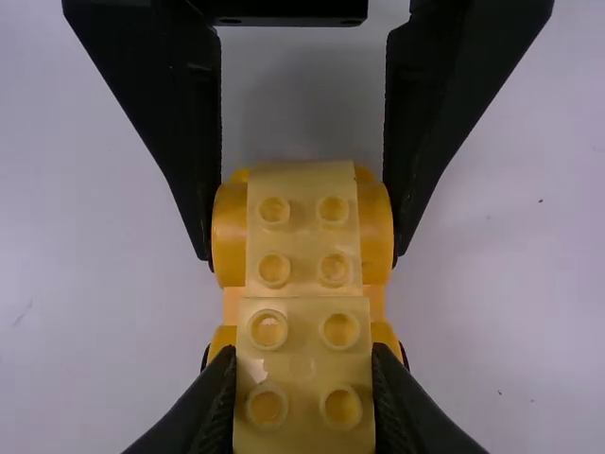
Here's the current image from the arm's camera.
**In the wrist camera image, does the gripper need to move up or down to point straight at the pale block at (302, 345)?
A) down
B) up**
B

